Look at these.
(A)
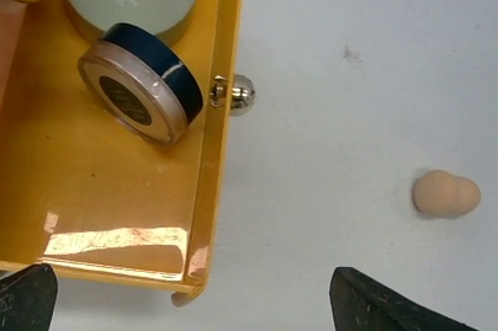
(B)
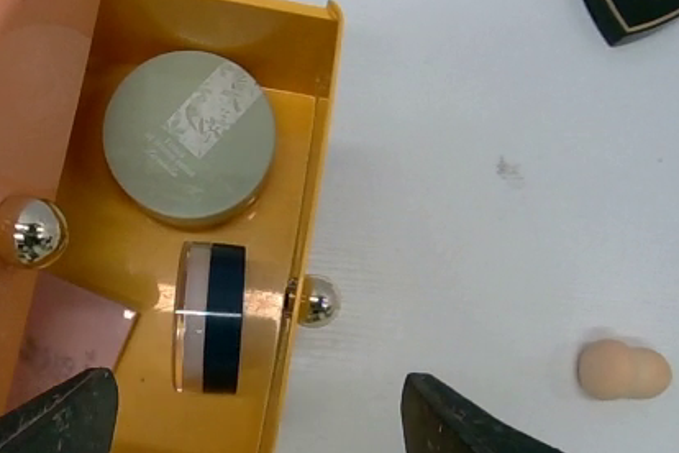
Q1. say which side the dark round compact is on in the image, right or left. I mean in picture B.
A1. Left

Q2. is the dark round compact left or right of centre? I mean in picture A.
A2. Left

